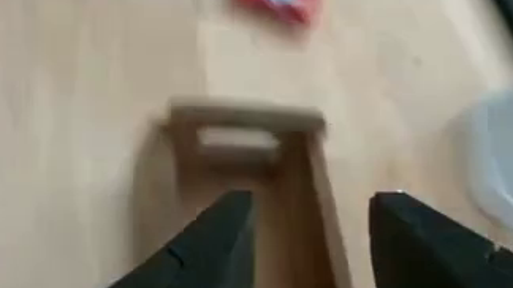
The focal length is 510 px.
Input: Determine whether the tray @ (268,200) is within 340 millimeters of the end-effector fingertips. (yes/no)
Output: yes
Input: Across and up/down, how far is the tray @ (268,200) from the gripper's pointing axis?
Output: 9 millimeters left, 74 millimeters down
